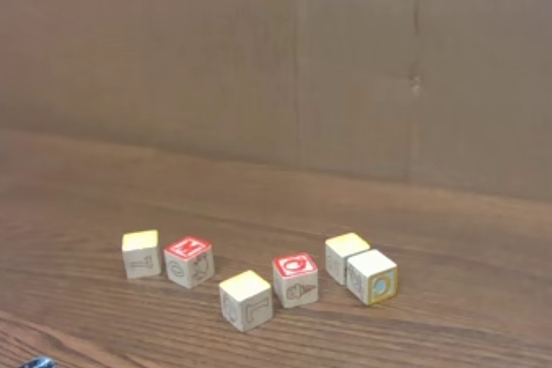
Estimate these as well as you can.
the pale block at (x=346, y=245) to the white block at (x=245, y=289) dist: 10.1 centimetres.
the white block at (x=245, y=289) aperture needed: 4.3 centimetres.
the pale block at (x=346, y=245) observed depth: 45.8 centimetres.
